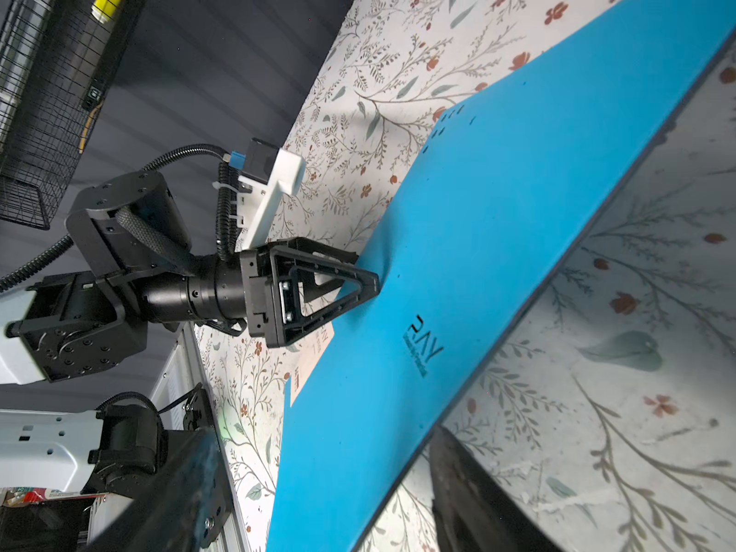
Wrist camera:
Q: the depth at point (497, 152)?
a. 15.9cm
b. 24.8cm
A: a
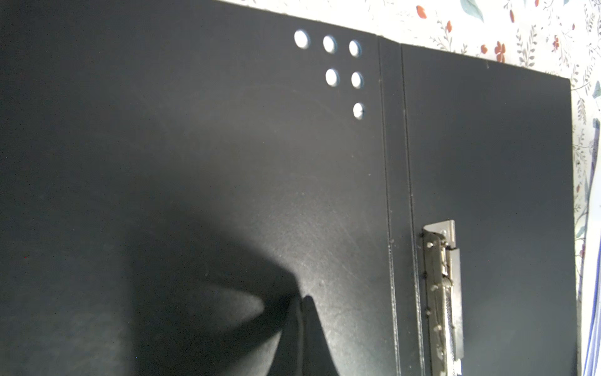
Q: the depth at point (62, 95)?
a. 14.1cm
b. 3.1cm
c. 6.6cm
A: c
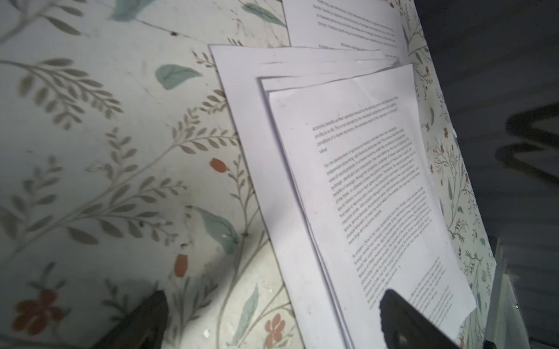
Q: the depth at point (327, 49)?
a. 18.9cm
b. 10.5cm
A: a
